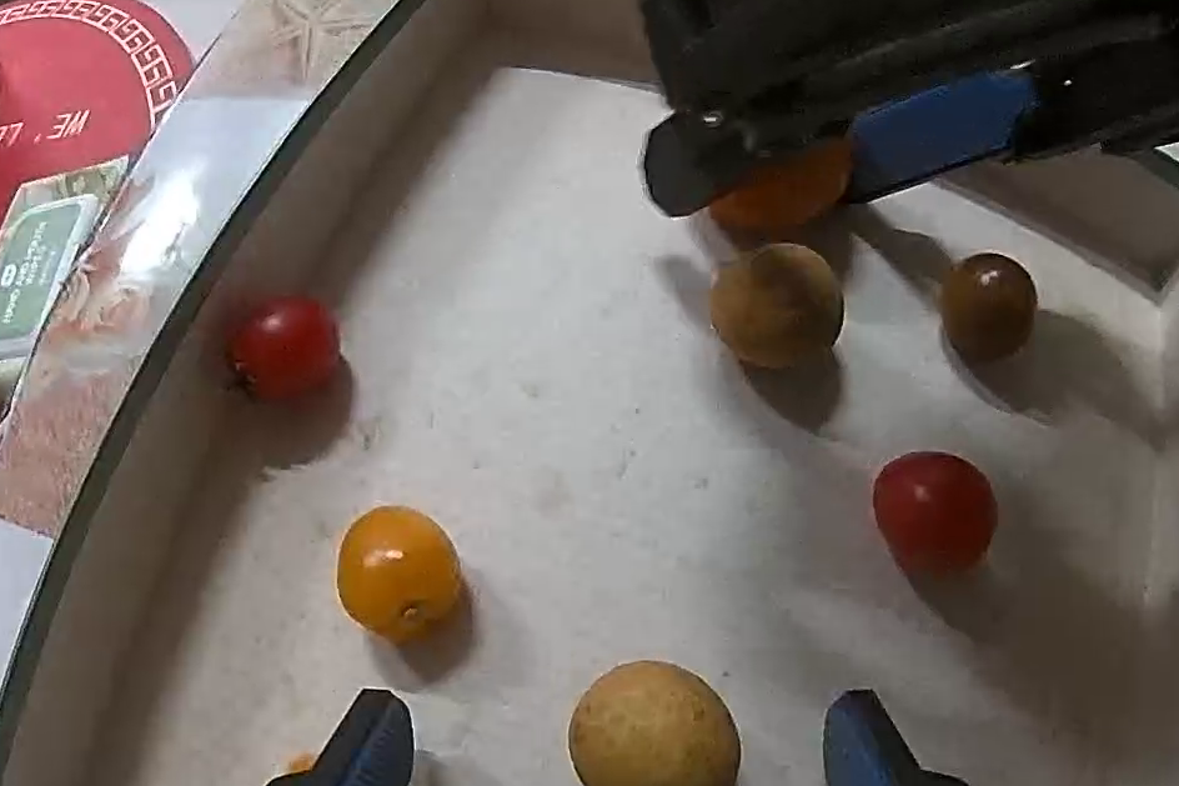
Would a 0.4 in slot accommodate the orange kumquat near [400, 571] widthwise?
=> no
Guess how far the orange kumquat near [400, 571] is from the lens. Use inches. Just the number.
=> 5
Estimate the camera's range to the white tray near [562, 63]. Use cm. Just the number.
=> 18
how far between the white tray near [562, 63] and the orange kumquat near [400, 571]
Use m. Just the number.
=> 0.14
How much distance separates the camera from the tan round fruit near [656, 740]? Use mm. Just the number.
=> 110
